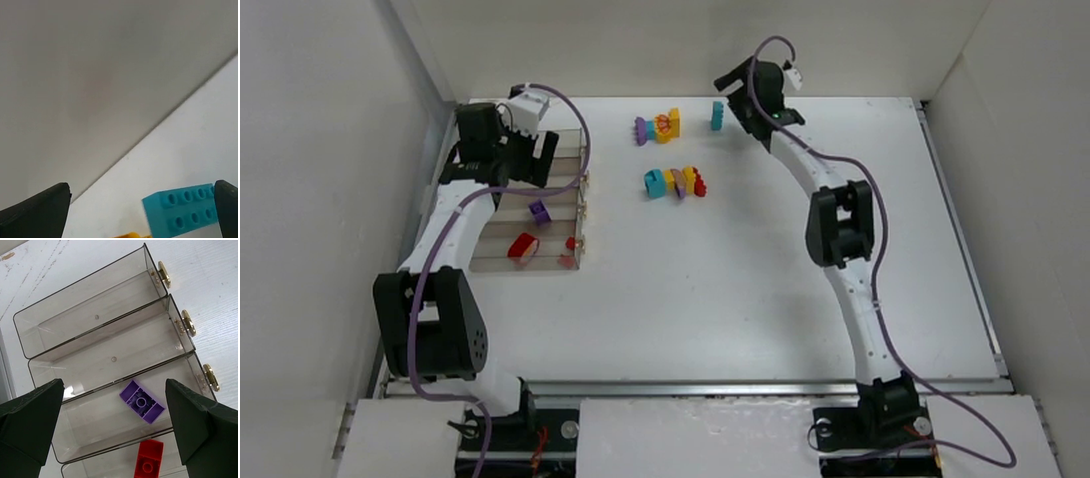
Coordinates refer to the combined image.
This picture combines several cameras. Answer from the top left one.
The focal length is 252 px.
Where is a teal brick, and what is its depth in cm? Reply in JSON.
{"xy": [184, 212], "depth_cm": 17.4}
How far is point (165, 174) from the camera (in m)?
0.256
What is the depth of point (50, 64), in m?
0.150
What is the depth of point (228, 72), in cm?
20.1
